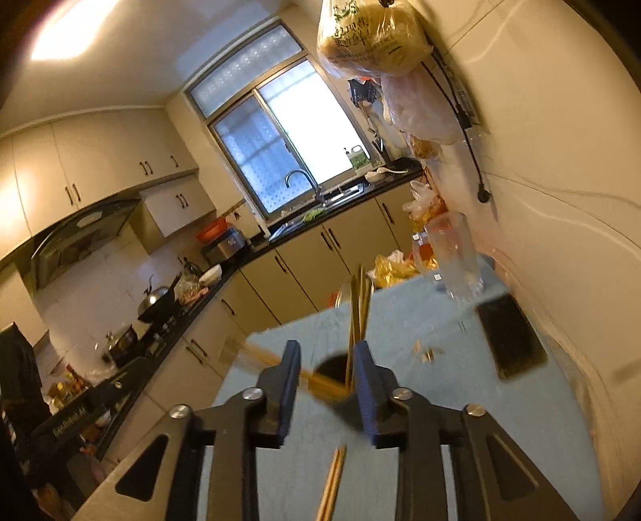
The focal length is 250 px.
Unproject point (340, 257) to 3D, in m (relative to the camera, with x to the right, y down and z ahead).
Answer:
(0.101, -0.168, 1.596)

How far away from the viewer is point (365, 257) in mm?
1569

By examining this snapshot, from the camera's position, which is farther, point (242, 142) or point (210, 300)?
point (242, 142)

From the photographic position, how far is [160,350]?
100.1cm

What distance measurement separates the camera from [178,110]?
5.345 ft

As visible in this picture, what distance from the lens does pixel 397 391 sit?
81 mm

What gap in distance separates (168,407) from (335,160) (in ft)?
6.785

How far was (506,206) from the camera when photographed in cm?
45.1

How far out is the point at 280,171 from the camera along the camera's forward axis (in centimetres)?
202.2

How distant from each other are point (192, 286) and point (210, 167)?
45.67 inches

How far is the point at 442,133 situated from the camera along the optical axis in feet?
1.573

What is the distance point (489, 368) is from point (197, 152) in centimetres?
251.0

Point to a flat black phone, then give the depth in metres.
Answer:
[511,341], 0.278 metres

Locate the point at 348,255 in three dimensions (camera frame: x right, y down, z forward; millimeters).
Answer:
(152, -175, 1583)

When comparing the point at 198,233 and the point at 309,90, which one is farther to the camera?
the point at 198,233

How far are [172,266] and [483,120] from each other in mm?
2167

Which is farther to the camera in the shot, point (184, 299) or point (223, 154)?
point (223, 154)

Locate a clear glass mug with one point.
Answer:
[455, 257]

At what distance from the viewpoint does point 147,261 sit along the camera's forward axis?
156.7 cm
